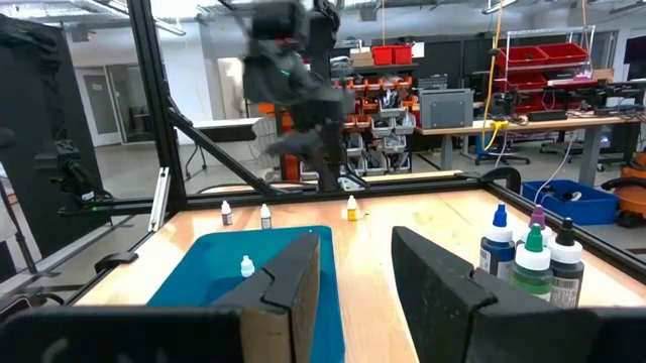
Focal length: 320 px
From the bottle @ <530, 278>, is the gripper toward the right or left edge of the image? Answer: Left.
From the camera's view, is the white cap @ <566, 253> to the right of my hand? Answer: Yes.
